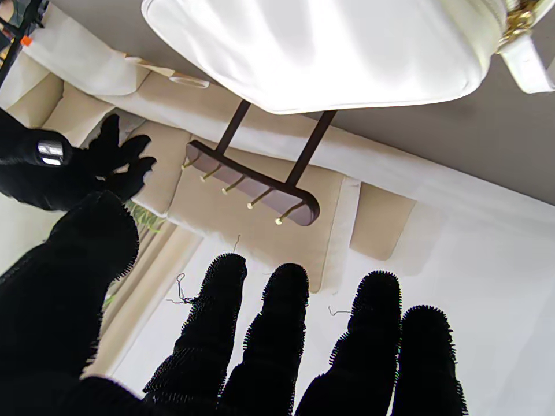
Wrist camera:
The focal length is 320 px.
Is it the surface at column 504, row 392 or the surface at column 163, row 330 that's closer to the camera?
the surface at column 504, row 392
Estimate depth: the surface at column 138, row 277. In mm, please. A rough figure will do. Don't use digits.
six hundred forty-three millimetres
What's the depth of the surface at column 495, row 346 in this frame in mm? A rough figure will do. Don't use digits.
four hundred fifty-six millimetres
